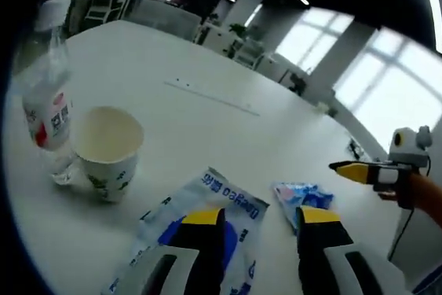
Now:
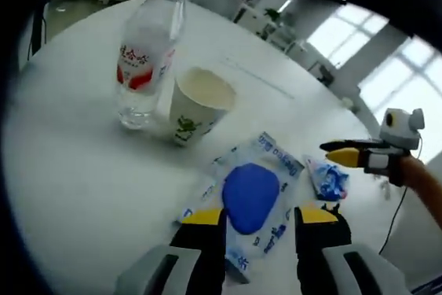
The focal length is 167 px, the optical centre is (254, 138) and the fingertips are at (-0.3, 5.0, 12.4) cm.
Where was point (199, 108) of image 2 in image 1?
[94, 164]
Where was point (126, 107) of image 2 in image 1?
[49, 163]
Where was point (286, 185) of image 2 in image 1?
[247, 232]
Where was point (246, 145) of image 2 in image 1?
[184, 190]
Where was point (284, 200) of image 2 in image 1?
[245, 251]
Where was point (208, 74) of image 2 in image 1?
[113, 112]
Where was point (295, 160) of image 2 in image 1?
[255, 198]
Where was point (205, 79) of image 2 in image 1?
[107, 120]
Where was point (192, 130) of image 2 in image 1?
[104, 188]
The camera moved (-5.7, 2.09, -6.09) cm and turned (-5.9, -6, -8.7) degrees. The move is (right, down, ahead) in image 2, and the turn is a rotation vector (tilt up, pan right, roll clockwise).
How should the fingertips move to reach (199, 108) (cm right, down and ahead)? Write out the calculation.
Match in image 1: (94, 164)
Lens distortion: too large to triangulate
Depth by eye ≈ 14.6 cm
Right of the camera ≈ -5.1 cm
Down from the camera ≈ -2.8 cm
From the fingertips = (right, down, depth) - fingertips = (-5.1, -2.8, 14.6) - (-0.3, 5.0, 12.4) = (-4.8, -7.8, 2.2) cm
Is that point where the fingertips would close? no
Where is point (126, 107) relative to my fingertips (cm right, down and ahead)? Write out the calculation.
Match in image 1: (49, 163)
Lens distortion: too large to triangulate
Depth by eye ≈ 13.6 cm
Right of the camera ≈ -13.5 cm
Down from the camera ≈ -3.3 cm
From the fingertips = (right, down, depth) - fingertips = (-13.5, -3.3, 13.6) - (-0.3, 5.0, 12.4) = (-13.2, -8.3, 1.2) cm
Is that point where the fingertips would close? no
